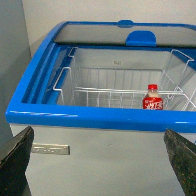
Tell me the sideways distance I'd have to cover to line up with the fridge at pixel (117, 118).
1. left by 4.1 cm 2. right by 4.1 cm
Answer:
2
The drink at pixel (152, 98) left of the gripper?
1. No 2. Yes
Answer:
1
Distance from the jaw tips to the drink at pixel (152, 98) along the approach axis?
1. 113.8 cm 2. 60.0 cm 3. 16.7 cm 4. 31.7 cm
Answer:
4
